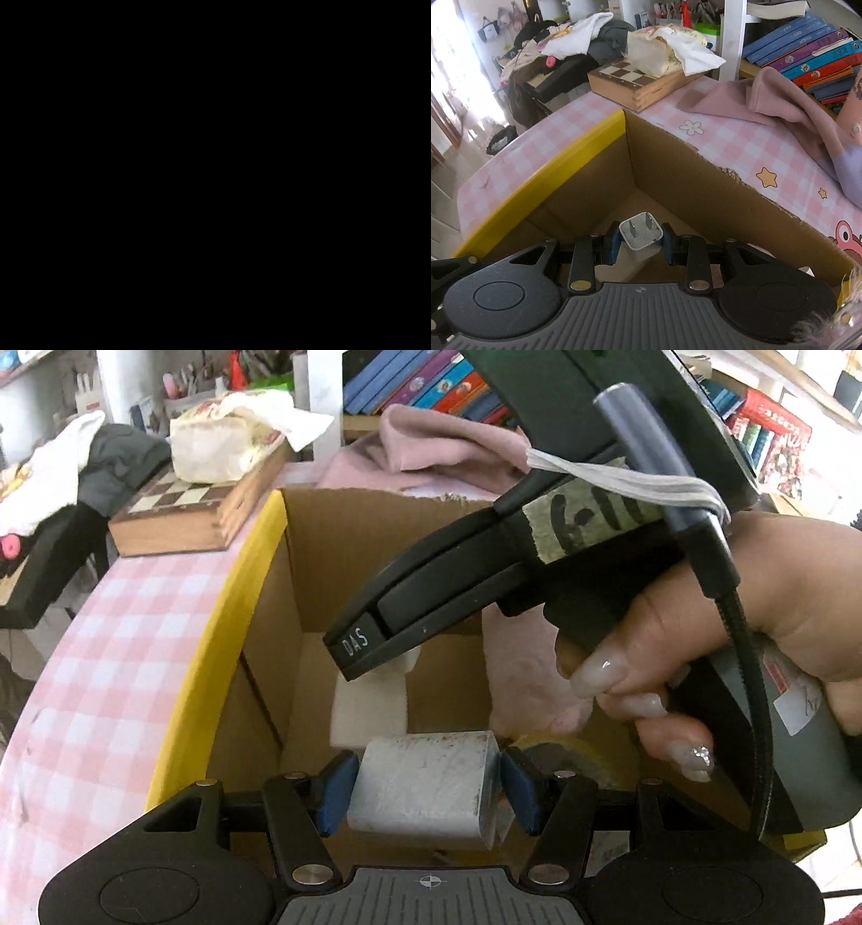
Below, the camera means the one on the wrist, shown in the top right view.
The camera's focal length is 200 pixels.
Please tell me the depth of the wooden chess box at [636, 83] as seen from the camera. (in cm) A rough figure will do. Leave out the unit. 31
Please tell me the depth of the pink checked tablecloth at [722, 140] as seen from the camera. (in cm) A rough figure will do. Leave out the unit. 29
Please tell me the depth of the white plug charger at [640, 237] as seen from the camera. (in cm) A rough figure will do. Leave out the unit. 12
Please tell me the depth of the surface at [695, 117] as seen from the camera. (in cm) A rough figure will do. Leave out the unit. 32
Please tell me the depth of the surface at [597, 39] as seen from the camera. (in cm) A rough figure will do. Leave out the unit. 44
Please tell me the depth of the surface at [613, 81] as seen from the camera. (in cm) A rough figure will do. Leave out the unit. 33
